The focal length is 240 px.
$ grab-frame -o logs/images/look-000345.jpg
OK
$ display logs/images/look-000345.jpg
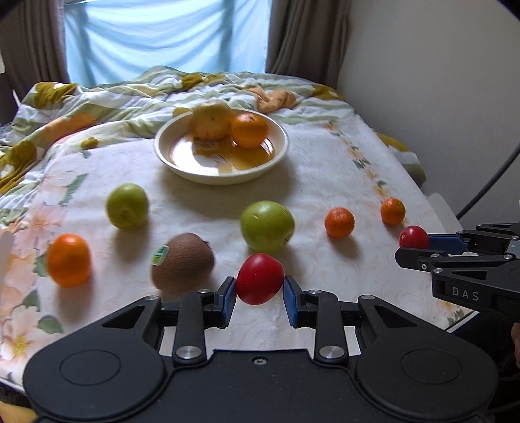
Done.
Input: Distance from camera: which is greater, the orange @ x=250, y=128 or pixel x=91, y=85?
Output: pixel x=91, y=85
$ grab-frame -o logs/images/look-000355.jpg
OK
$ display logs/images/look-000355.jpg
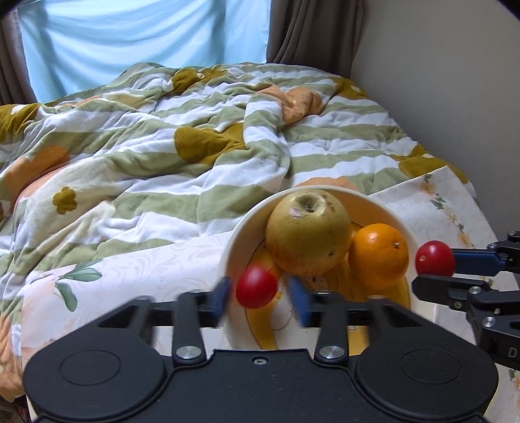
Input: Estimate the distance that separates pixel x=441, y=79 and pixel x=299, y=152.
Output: 66 centimetres
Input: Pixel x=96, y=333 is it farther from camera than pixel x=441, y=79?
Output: nope
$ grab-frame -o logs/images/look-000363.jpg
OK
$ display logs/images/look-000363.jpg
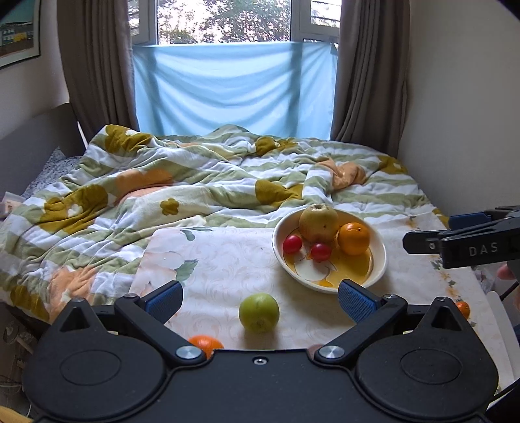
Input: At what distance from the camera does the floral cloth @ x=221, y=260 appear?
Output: 39 centimetres
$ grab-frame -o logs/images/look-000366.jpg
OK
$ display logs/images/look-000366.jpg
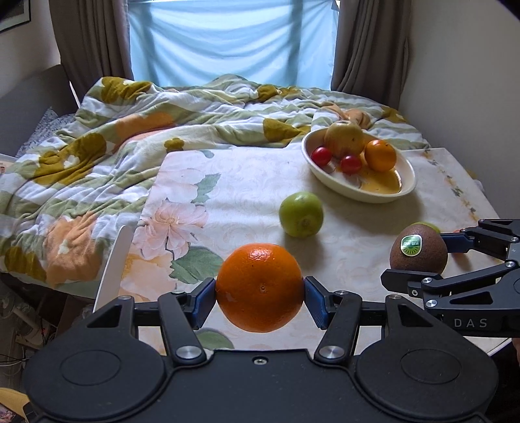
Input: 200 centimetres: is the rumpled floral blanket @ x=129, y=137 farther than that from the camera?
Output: nope
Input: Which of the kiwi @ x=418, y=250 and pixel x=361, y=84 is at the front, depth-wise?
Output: the kiwi @ x=418, y=250
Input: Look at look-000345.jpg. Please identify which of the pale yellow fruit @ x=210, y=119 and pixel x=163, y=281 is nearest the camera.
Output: pixel x=163, y=281
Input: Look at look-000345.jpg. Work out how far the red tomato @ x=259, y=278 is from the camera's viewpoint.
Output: 14 centimetres
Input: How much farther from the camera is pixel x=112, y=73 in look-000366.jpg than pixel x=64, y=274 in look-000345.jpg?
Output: 83 centimetres
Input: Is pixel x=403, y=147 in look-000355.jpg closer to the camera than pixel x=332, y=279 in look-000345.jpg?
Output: nope
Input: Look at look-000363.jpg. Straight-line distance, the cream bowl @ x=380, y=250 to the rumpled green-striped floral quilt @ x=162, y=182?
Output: 79 centimetres
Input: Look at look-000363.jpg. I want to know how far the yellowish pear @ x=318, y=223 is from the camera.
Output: 39 centimetres
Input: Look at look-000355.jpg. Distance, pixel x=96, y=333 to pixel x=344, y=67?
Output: 140 centimetres
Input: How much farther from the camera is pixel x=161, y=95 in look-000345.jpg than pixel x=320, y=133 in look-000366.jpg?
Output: 48 centimetres
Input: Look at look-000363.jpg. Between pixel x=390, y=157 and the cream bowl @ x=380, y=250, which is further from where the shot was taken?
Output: pixel x=390, y=157
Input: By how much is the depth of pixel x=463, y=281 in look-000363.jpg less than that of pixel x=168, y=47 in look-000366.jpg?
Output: 77 centimetres
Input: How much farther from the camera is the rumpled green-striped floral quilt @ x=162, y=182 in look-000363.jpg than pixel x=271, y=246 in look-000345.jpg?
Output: 64 centimetres
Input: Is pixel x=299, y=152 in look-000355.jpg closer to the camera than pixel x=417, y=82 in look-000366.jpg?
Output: yep
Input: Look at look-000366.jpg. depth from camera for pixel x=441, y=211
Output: 32 centimetres
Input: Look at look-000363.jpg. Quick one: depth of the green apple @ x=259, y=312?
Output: 28 centimetres
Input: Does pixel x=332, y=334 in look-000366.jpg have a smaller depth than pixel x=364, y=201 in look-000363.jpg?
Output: yep
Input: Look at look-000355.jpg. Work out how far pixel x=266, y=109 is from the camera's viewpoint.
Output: 59 centimetres
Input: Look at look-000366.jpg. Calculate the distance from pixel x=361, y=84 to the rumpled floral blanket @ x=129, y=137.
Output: 131 centimetres
